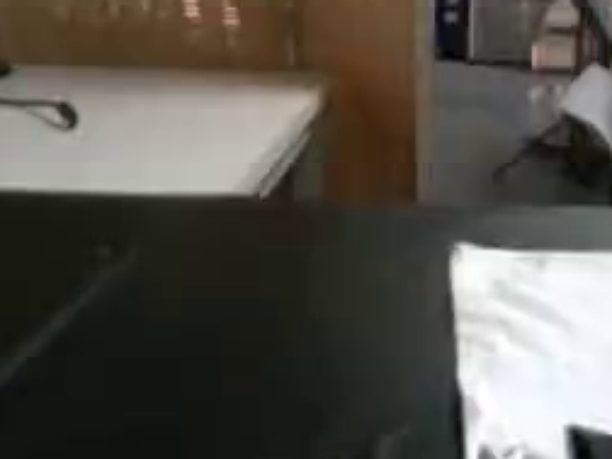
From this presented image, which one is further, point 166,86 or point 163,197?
point 166,86

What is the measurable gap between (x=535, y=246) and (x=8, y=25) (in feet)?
3.894

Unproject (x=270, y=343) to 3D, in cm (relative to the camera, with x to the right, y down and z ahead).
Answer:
(-1.6, 5.7, 40.2)

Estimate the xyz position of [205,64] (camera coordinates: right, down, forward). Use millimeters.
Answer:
(-158, -270, 1378)

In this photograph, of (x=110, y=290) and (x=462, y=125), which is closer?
(x=110, y=290)

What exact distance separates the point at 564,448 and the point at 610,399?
43 mm

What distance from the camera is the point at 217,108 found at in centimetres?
100.8

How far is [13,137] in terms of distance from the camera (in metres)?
0.899

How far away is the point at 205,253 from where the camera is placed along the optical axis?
20.54 inches

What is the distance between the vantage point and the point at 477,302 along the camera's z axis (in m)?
0.416

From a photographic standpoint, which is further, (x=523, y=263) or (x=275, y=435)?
(x=523, y=263)

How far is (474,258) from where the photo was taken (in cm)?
46.7

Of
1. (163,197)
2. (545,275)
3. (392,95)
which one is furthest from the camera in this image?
(392,95)

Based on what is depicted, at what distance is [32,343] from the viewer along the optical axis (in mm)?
424

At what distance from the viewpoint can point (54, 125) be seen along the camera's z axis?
942 millimetres

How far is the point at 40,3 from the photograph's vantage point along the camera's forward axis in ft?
4.642

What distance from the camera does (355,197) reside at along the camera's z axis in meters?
1.203

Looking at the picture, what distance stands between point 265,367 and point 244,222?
0.205 metres

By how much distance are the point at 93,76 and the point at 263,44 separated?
265 millimetres

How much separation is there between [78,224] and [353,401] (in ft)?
1.010

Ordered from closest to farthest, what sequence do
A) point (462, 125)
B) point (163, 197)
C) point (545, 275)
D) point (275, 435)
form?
point (275, 435) → point (545, 275) → point (163, 197) → point (462, 125)

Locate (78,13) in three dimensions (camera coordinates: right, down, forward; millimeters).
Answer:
(-361, -351, 1406)

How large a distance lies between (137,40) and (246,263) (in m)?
0.980
